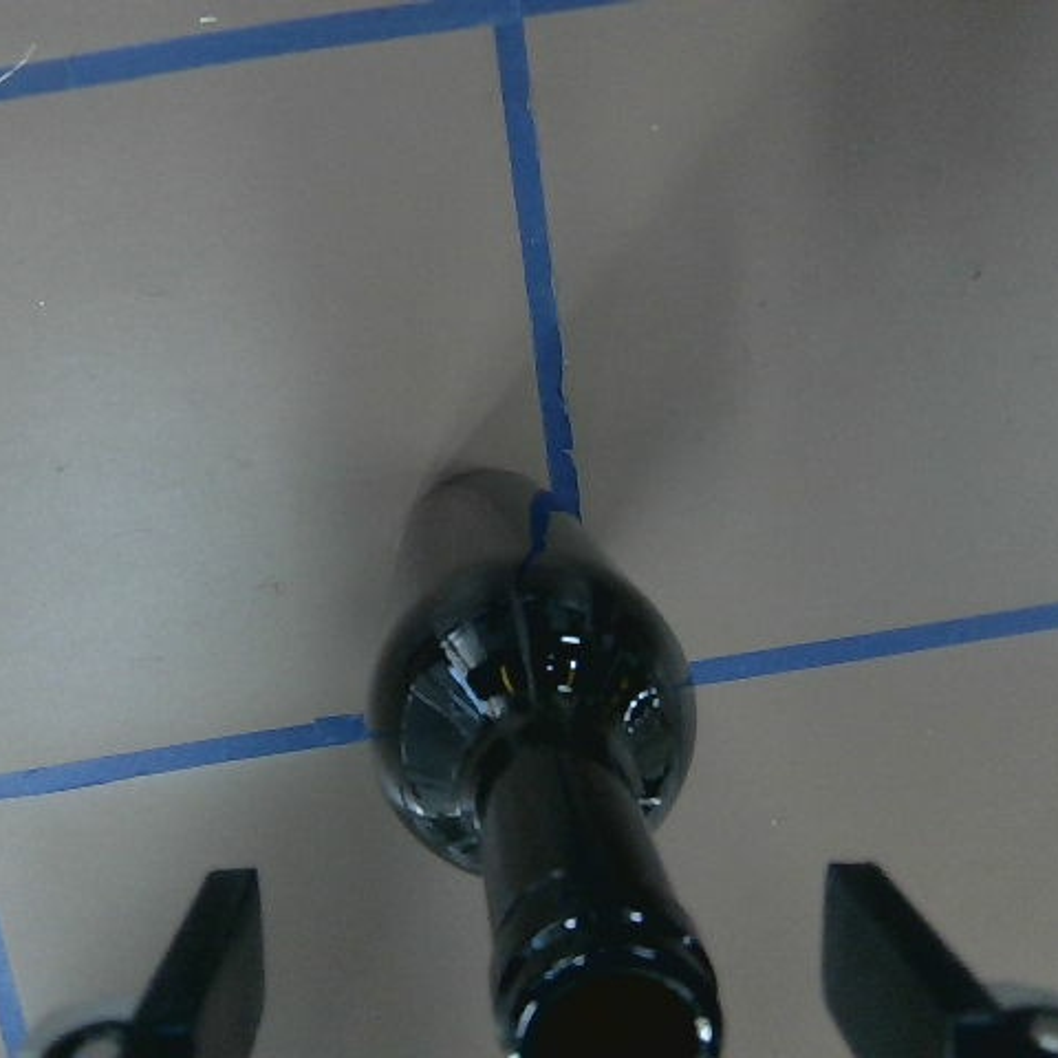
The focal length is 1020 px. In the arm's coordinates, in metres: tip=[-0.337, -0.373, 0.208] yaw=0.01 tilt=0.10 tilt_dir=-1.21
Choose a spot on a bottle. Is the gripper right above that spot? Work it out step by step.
Bottle: pixel (532, 715)
Spot straight below the gripper: (536, 898)
Error right in the picture ~ 0.003 m
Error up in the picture ~ 0.015 m
Picture right, in the arm's axes = (cos(yaw), sin(yaw)) = (cos(0.01), sin(0.01)) = (1.000, 0.010)
Picture up, in the arm's axes = (-sin(yaw), cos(yaw)) = (-0.010, 1.000)
Move = error right * picture right + error up * picture up = 0.003 * (1.000, 0.010) + 0.015 * (-0.010, 1.000) = (0.003, 0.015) m
New position = tip + move = (-0.337, -0.373) + (0.003, 0.015) = (-0.334, -0.358) m
Length of the move = sqrt(0.003**2 + 0.015**2) = 0.015 m
Lined up (within 0.02 m)? 0.015 < 0.02, so yes
